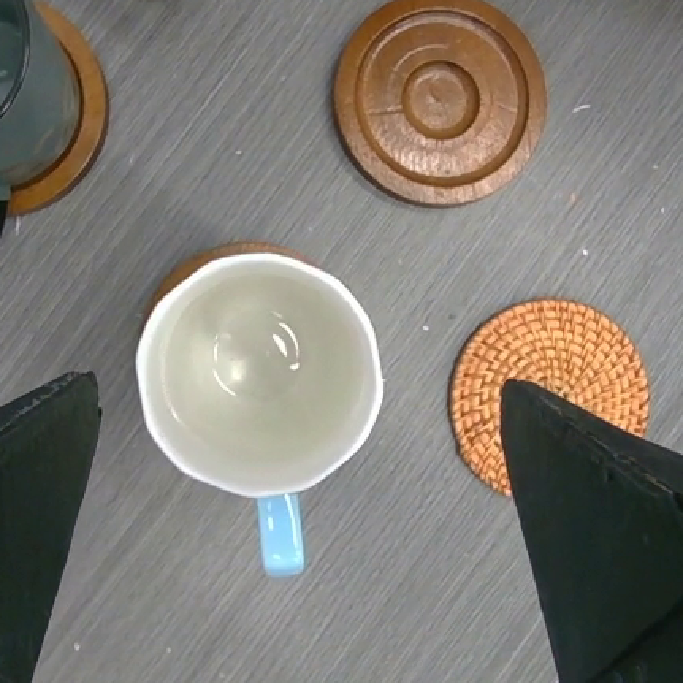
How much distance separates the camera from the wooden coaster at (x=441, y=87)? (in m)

0.350 m

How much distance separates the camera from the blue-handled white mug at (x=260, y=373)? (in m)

0.329 m

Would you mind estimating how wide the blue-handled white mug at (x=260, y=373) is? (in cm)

8.0 cm

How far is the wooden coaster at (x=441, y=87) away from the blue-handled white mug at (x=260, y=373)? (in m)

0.171 m

